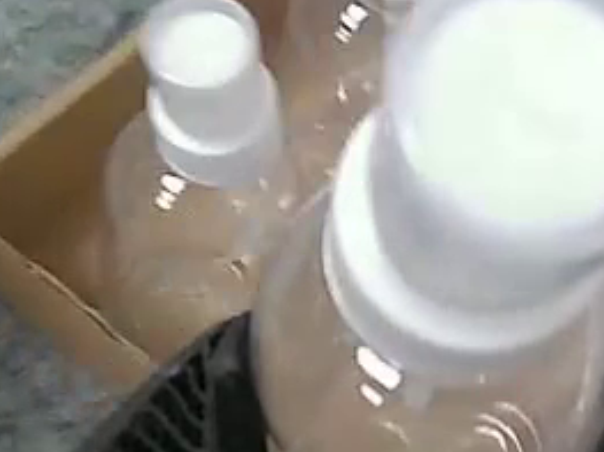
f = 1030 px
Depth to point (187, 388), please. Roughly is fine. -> 118mm
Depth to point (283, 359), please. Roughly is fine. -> 116mm
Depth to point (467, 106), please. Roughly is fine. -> 66mm
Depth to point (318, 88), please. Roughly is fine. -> 252mm
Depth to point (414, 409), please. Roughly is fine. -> 107mm
